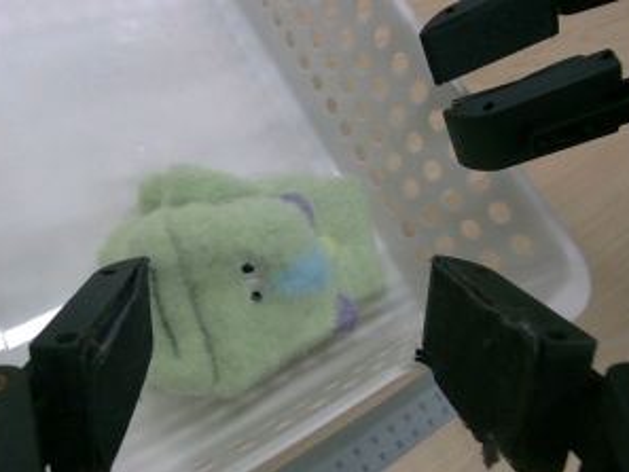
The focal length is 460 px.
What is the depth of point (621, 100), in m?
0.12
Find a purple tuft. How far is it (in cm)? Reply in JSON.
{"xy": [293, 197], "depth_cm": 18.6}
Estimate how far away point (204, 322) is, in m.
0.16
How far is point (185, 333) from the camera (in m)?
0.15
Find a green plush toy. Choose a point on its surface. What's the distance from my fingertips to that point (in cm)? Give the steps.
Where the fingertips would meet: at (293, 284), depth ≈ 11.4 cm
Green plush toy: at (259, 248), depth ≈ 15.6 cm
Ahead = object depth − fingertip depth = 15.6 − 11.4 = 4.2 cm
Right of the fingertips ≈ -0.8 cm
Down from the fingertips ≈ -0.9 cm
Straight-line distance = √(ahead² + right² + down²) = √(4.2² + (-0.8)² + (-0.9)²) = 4.4 cm
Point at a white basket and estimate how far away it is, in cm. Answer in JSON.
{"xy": [1, 111], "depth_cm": 21.0}
